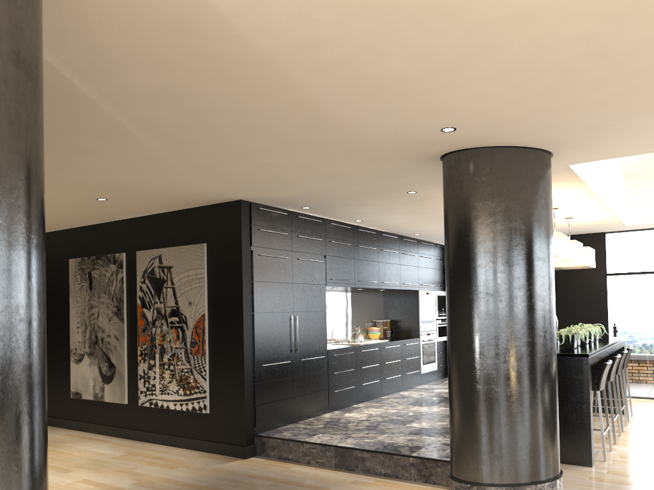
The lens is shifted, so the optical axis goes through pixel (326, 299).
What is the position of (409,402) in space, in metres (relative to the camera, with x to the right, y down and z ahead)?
(1.16, 1.45, 7.91)

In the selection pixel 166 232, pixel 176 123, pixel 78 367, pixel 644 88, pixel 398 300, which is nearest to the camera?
pixel 644 88

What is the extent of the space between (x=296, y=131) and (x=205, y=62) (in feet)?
3.71

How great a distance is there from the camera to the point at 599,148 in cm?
434

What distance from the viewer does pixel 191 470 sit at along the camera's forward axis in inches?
217

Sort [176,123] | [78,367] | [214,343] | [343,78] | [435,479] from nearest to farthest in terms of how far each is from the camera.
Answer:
1. [343,78]
2. [176,123]
3. [435,479]
4. [214,343]
5. [78,367]

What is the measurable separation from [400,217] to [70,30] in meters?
5.41

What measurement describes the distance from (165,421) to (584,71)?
219 inches

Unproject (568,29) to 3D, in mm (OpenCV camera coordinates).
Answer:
(1047, -1171, 2449)

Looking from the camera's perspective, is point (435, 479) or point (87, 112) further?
point (435, 479)

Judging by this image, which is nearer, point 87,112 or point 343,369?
point 87,112

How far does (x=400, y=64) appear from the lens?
9.07ft

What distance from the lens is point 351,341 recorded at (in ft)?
27.2

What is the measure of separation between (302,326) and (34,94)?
17.8ft

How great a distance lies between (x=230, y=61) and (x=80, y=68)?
74cm

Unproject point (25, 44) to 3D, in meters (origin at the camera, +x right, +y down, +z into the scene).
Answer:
(-0.74, -0.63, 1.39)

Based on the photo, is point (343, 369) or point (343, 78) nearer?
point (343, 78)

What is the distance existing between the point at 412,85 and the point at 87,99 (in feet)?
5.88

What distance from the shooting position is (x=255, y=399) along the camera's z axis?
6.04m

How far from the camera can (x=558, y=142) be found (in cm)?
415

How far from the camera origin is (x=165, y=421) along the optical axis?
6.60 metres

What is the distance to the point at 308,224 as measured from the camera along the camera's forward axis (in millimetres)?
6944

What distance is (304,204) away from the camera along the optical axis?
634cm
